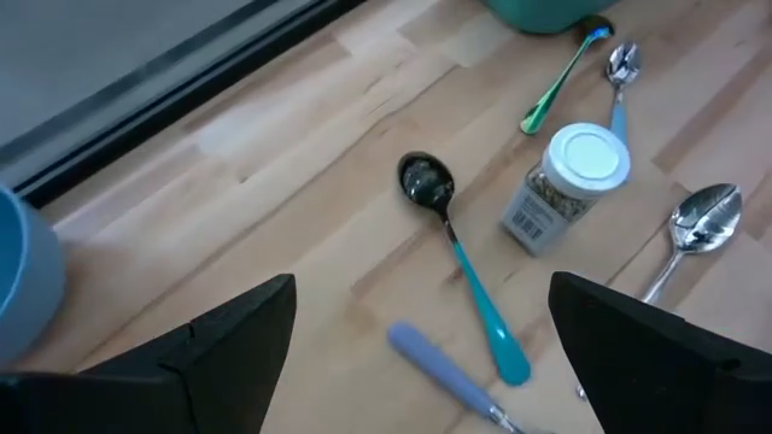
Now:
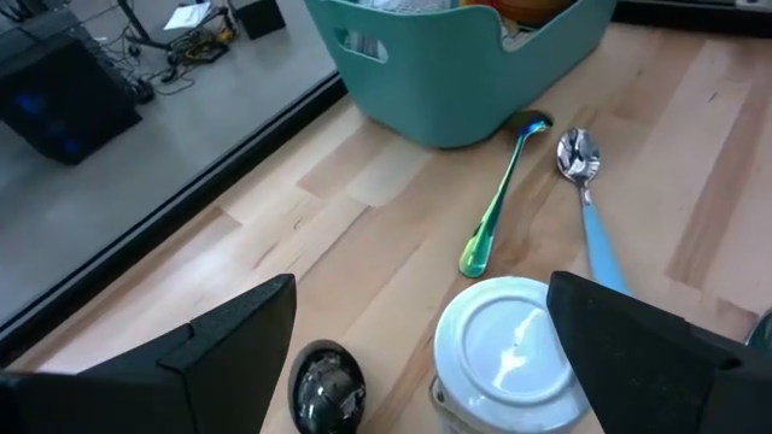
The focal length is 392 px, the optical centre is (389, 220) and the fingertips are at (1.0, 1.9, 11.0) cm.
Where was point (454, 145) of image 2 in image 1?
[533, 29]
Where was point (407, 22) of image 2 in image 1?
out of view
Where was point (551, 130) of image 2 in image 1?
[611, 39]
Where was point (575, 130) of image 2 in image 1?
[631, 44]
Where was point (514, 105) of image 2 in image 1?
[590, 8]
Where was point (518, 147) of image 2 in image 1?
[583, 46]
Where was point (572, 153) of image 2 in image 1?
[621, 62]
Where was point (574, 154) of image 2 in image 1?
[622, 63]
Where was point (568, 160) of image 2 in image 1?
[616, 67]
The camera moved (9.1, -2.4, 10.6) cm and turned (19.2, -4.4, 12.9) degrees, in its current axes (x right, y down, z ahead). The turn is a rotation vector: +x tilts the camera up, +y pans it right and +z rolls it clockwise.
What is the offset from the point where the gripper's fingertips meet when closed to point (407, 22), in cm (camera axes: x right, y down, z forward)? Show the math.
In image 1: out of view, so can't triangulate
Depth by eye ≈ 23.3 cm
Right of the camera = (x − centre x) × depth ÷ focal length = (407 − 389) × 23.3 ÷ 392 = 1.1 cm
Down from the camera = (y − centre y) × depth ÷ focal length = (22 − 220) × 23.3 ÷ 392 = -11.8 cm
Offset = (right, down, depth) − fingertips = (1.1, -11.8, 23.3) − (1.0, 1.9, 11.0) = (0.1, -13.7, 12.3) cm
Between the fingers? no
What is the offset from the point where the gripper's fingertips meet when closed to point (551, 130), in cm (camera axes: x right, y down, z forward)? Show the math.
In image 1: (611, 39)
Lens distortion: small
Without the rotation = (611, 39) rotated by (-19.2, 4.4, -12.9) degrees = (596, 133)
Parallax in x = 596 − 551 = 45 px
Pixels from centre = 596 − 389 = 207 px
Depth = (focal length × move right − pixels from centre × move ahead) ÷ parallax = (392 × 9.1 − 207 × 10.6) ÷ 45 = (3567.2 − 2194.2) ÷ 45 = 1373 ÷ 45 = 30.5 cm
Right of the camera = (x − centre x) × depth ÷ focal length = (551 − 389) × 30.5 ÷ 392 = 12.6 cm
Down from the camera = (y − centre y) × depth ÷ focal length = (130 − 220) × 30.5 ÷ 392 = -7.0 cm
Offset = (right, down, depth) − fingertips = (12.6, -7.0, 30.5) − (1.0, 1.9, 11.0) = (11.6, -8.9, 19.5) cm
Between the fingers? no
